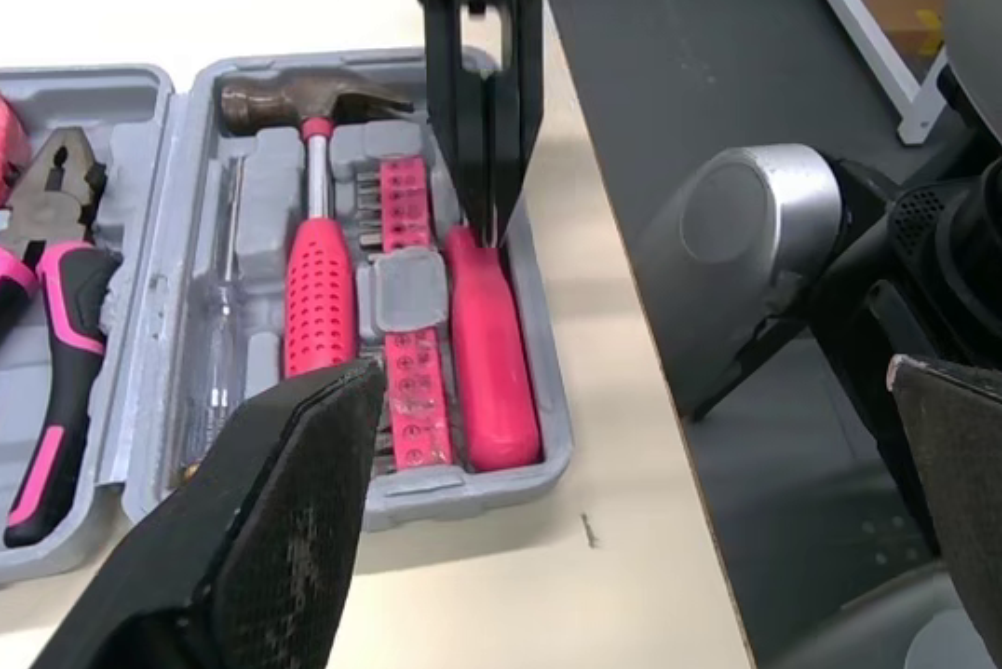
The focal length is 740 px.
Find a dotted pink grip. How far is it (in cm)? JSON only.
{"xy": [321, 297], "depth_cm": 23.0}
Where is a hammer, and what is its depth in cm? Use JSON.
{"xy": [308, 101], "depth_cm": 28.3}
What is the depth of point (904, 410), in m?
0.100
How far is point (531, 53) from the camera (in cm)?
21.5
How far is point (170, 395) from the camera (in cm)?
20.6
